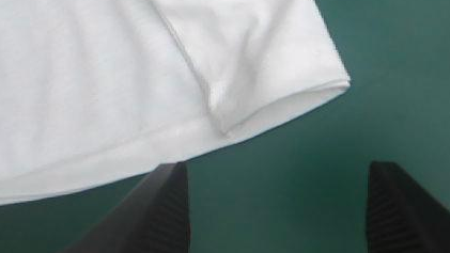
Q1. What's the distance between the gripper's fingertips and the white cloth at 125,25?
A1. Distance is 186 mm.

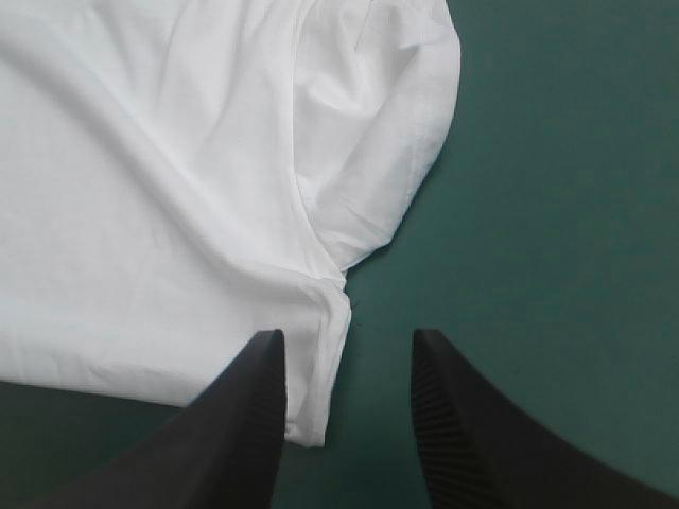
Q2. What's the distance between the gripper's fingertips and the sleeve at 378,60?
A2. Distance is 255 mm.

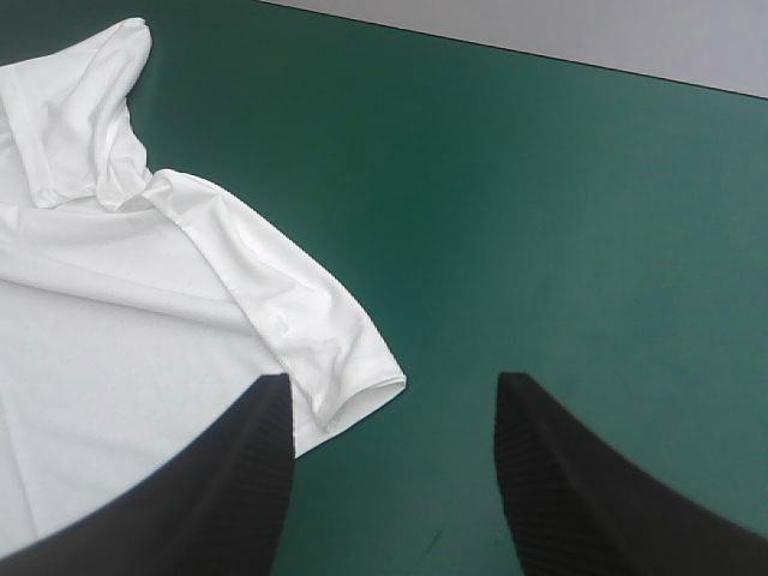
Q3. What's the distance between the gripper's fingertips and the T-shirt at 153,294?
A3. Distance is 437 mm.

